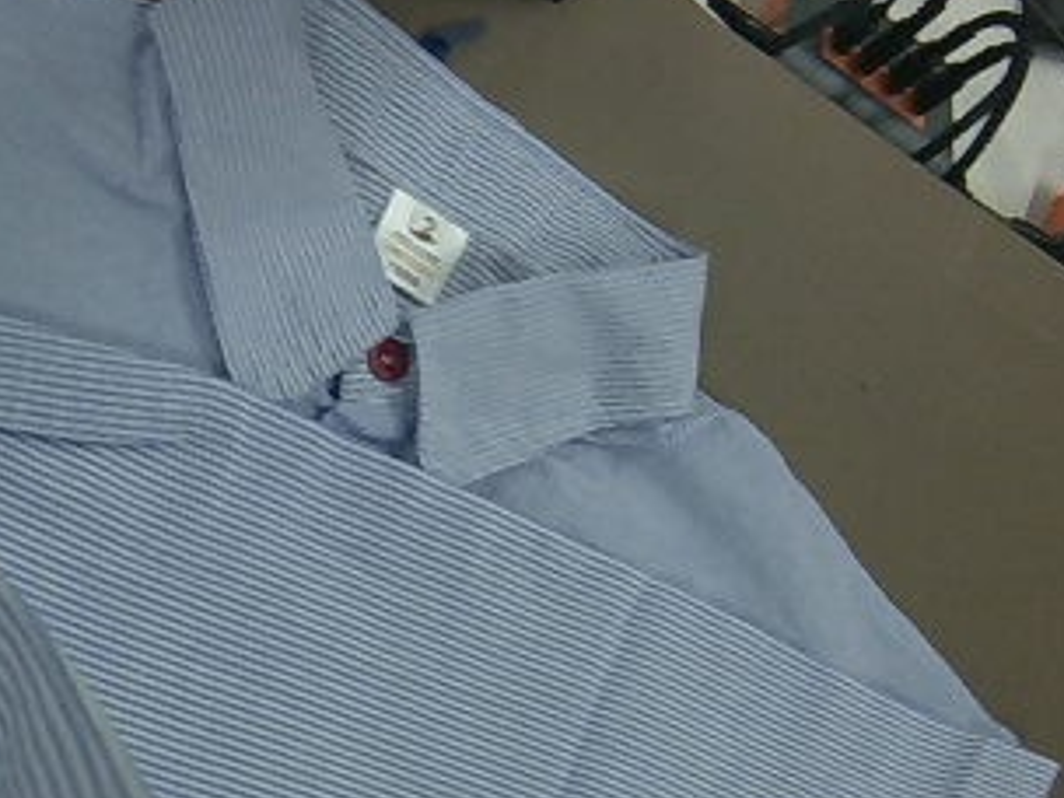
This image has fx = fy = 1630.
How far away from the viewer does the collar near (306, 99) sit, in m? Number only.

0.419

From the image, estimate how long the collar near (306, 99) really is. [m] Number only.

0.158

